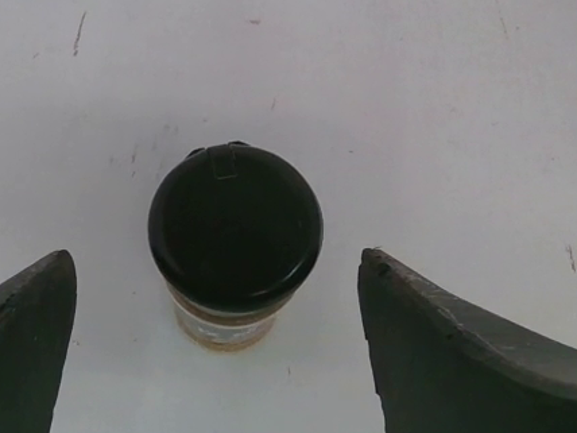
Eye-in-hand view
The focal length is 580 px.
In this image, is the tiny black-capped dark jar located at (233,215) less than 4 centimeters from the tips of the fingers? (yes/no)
Yes.
